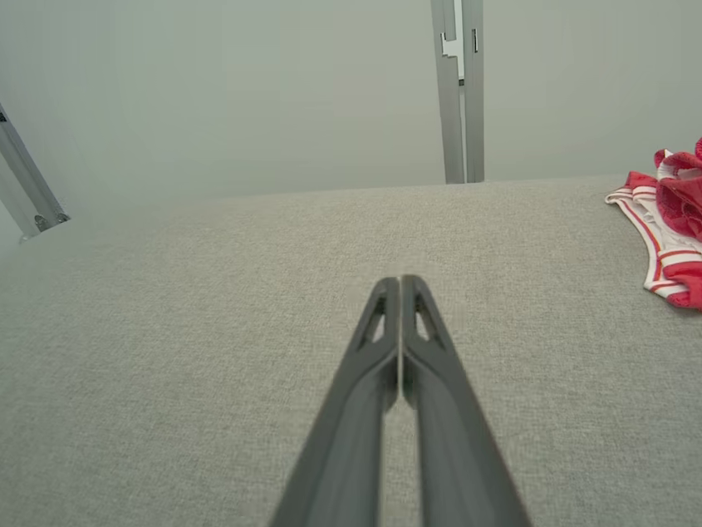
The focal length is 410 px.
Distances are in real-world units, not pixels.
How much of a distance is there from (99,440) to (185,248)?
0.219 meters

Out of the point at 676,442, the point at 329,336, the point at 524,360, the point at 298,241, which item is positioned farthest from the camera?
the point at 298,241

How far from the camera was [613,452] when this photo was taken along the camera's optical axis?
0.606 ft

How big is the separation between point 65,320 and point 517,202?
432 mm

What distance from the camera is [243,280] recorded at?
1.193ft

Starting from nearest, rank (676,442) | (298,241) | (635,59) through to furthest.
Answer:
(676,442), (298,241), (635,59)

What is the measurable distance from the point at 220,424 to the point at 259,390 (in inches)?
1.12

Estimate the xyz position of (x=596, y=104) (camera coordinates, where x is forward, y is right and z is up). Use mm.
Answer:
(637, 406, 264)

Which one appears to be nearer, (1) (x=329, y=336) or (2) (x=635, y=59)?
(1) (x=329, y=336)

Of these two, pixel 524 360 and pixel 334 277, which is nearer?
pixel 524 360

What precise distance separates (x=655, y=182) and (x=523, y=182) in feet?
0.465

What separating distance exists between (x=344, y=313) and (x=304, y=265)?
8.0cm

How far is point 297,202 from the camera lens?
0.512m

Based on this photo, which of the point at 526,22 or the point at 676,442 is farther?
the point at 526,22

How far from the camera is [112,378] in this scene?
29.8 centimetres

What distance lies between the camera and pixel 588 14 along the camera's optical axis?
1.880 feet

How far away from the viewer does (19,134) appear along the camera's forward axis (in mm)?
980

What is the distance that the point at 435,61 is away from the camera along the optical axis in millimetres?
672

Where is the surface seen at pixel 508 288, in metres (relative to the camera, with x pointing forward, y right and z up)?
(0.286, 0.113, -0.018)

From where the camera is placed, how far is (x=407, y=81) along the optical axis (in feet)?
2.303

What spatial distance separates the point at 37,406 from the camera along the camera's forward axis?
0.969 feet

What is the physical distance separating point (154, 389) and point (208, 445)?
0.067 meters

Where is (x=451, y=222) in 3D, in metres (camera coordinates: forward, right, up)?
(0.381, 0.096, 0.039)
